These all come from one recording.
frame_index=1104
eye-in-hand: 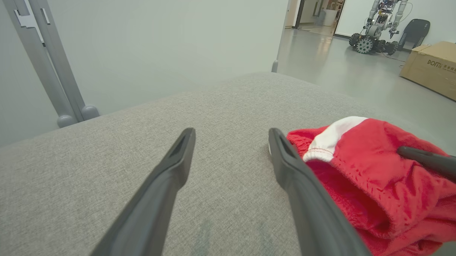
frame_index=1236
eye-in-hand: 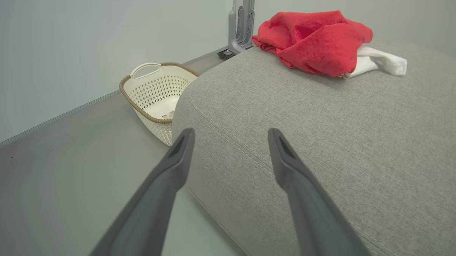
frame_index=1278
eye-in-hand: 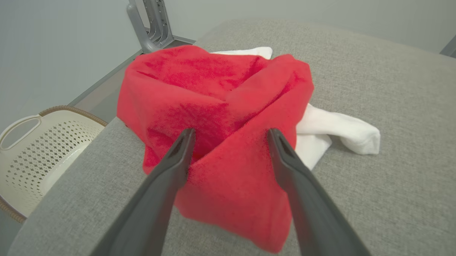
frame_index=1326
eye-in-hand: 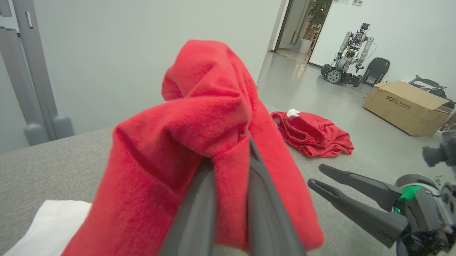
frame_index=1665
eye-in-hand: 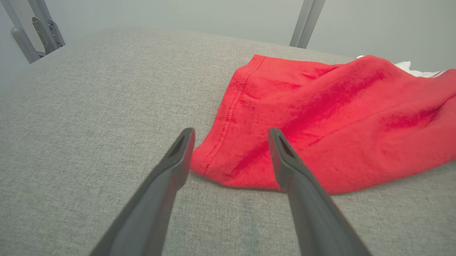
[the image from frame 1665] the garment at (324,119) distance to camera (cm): 19.8
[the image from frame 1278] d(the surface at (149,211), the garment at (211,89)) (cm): 10.8
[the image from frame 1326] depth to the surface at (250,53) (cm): 95.8
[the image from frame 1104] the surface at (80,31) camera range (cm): 44.2
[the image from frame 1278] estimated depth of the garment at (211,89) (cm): 15.1
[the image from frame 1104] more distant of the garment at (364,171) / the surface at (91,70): surface at (91,70)
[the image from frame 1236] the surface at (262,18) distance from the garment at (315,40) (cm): 82.2
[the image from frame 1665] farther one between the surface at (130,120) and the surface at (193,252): surface at (130,120)
